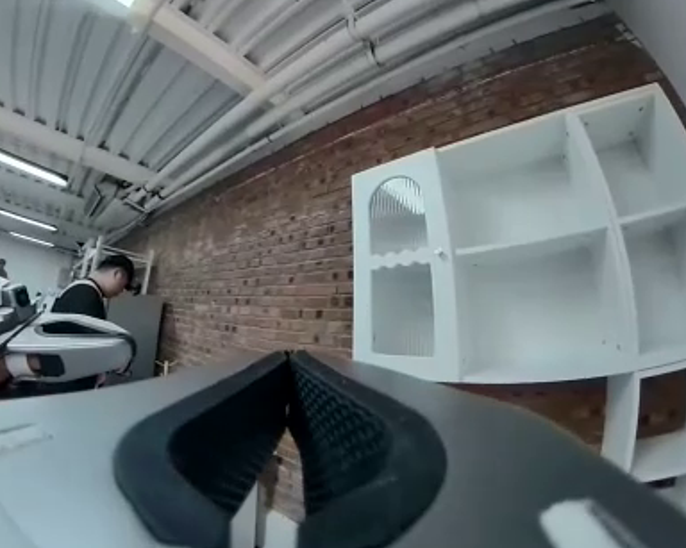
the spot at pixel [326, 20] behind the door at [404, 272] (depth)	264 mm
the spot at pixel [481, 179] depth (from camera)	892 mm
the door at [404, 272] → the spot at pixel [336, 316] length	533 mm
